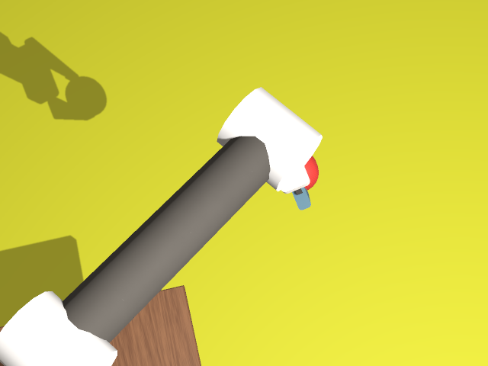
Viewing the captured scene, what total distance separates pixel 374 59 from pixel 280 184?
1.74m

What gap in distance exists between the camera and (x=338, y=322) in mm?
2333

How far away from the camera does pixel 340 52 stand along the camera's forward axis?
100.74 inches

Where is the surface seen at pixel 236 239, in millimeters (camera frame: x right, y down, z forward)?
(-20, 158, 2399)

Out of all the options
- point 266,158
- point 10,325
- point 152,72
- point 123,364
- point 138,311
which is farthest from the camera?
point 152,72

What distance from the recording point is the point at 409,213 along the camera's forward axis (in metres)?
2.42

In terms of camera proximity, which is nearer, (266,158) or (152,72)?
(266,158)

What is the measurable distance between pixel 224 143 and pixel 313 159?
0.971 feet

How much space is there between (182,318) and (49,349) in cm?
77.2

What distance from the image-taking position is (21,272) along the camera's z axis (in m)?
2.38

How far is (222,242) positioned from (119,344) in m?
0.93

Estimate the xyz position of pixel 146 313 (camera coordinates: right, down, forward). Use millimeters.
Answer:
(-172, 232, 1503)

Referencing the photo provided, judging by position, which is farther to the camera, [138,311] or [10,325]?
[138,311]

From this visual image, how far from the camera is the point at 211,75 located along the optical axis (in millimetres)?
2539

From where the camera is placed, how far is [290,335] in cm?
232.3

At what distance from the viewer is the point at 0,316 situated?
7.680 ft

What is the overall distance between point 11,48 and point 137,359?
1399 mm

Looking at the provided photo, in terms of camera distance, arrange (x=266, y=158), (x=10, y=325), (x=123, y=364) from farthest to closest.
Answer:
(x=123, y=364)
(x=266, y=158)
(x=10, y=325)

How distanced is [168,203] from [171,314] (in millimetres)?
700

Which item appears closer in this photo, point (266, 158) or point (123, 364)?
point (266, 158)

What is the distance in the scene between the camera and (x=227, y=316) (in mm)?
2338

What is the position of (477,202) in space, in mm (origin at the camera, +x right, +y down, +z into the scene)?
(668, 56, 2427)

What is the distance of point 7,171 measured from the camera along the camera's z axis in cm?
245.8
